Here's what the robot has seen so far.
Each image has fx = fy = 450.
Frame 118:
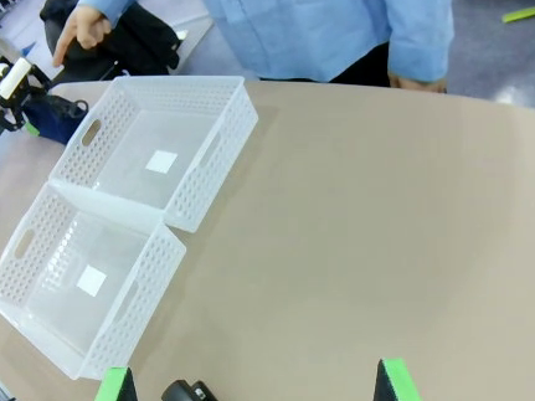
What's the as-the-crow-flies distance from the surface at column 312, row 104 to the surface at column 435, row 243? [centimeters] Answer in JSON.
{"estimate_cm": 27}
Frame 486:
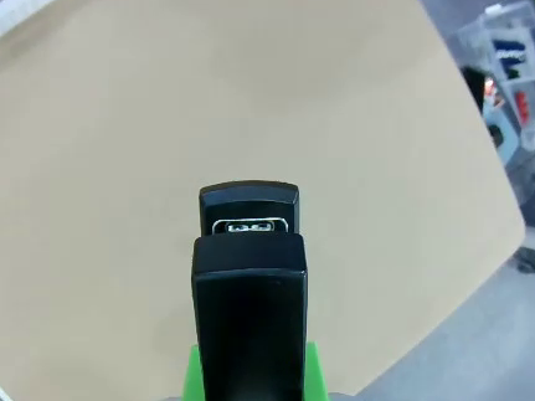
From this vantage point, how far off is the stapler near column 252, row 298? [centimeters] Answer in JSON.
{"estimate_cm": 10}
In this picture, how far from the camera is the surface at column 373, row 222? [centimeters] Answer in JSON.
{"estimate_cm": 46}
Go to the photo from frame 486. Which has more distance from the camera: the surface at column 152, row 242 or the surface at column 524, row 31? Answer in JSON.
{"estimate": "surface at column 524, row 31"}
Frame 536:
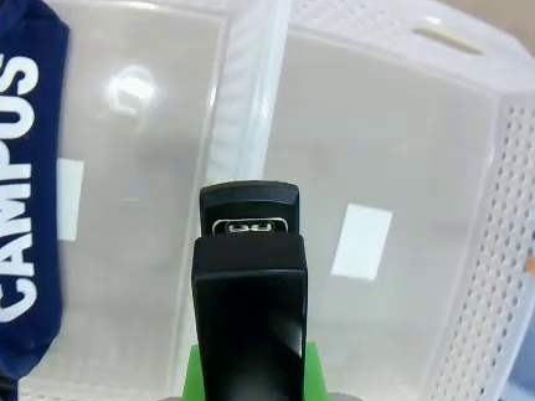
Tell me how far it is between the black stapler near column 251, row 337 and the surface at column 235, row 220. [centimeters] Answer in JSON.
{"estimate_cm": 4}
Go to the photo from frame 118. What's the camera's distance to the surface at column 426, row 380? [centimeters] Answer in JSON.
{"estimate_cm": 37}
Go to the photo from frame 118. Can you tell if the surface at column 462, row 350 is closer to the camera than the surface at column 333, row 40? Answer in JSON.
{"estimate": true}
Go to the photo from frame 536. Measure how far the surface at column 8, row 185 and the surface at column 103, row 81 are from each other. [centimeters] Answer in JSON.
{"estimate_cm": 8}
